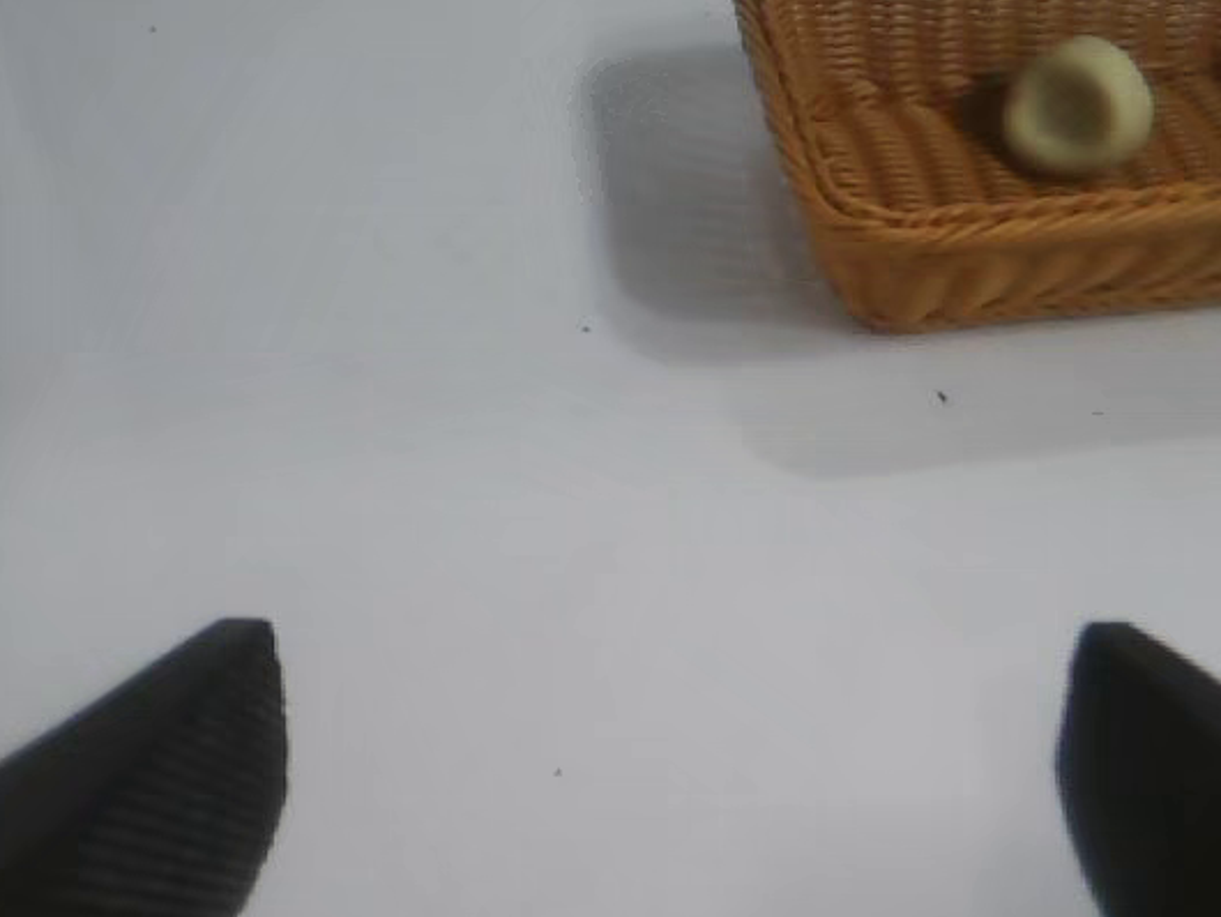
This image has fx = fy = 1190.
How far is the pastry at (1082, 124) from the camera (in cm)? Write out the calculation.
True span ~ 5.3 cm
Edges: (1042, 56), (1109, 169)
Span in the image = sqrt((1109 - 1042)**2 + (169 - 56)**2) = 131 px
Depth = focal length * true span / span in the image = 1190 * 5.3 / 131 = 48.1 cm
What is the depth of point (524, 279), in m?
0.47
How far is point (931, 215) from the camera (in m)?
0.38
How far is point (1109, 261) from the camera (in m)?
0.41
